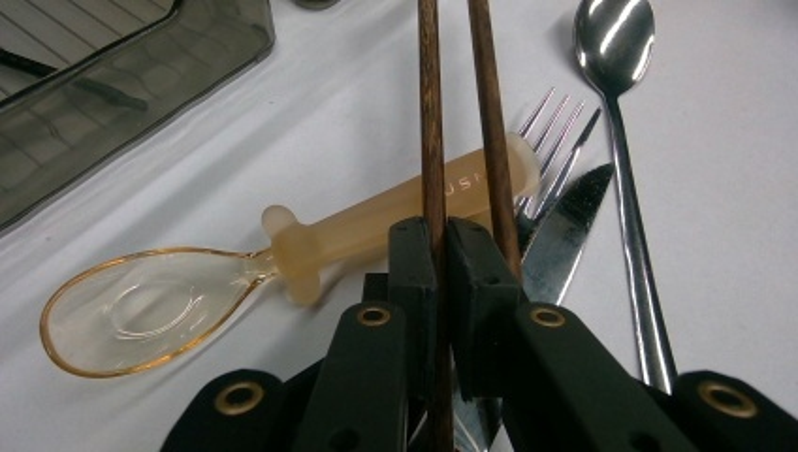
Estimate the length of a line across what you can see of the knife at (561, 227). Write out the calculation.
True span ≈ 1.5 cm
Edge pixels: (542, 219), (585, 237)
Span in pixels = sqrt((585 - 542)^2 + (237 - 219)^2) = 47 px
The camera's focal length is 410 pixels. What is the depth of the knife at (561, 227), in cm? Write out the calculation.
Depth = focal length * true span / span in pixels = 410 * 1.5 / 47 = 13.1 cm
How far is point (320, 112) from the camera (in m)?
0.147
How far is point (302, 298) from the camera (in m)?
0.110
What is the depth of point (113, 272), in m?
0.112
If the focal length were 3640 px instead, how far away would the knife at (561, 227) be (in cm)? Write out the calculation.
Depth = focal length * true span / span in pixels = 3640 * 1.5 / 47 = 116.2 cm
